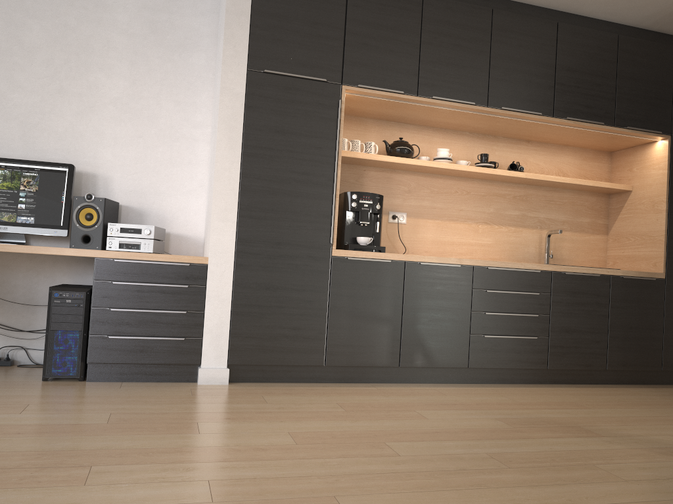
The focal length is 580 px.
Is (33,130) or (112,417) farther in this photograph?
(33,130)

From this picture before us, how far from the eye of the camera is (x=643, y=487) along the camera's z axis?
209cm

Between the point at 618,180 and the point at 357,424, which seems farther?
the point at 618,180

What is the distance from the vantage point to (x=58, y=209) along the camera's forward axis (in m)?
3.61

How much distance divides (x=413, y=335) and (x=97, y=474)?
7.59ft

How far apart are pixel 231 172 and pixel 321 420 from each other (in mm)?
1572

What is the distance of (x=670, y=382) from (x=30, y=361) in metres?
4.57

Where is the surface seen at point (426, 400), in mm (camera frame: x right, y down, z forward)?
(515, 854, 3344)

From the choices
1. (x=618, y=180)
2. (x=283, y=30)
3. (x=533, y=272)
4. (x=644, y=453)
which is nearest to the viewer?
(x=644, y=453)

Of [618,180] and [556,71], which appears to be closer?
[556,71]

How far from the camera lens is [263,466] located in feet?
6.76

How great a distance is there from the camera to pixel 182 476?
1.93 metres

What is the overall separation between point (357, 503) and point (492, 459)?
0.77 meters

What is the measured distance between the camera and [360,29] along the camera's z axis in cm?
374

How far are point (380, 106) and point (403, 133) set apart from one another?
1.53ft

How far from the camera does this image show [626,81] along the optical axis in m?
4.32

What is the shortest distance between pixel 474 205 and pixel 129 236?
2.60m

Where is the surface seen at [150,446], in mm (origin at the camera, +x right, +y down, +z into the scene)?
(-707, 740, 2213)

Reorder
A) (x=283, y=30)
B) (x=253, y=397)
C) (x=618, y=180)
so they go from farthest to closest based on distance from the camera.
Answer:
1. (x=618, y=180)
2. (x=283, y=30)
3. (x=253, y=397)

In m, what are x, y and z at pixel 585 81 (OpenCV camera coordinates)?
(1.80, -1.24, 4.22)

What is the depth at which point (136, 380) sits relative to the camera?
3367 mm

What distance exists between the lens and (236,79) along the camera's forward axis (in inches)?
138

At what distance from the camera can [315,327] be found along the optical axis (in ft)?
11.9
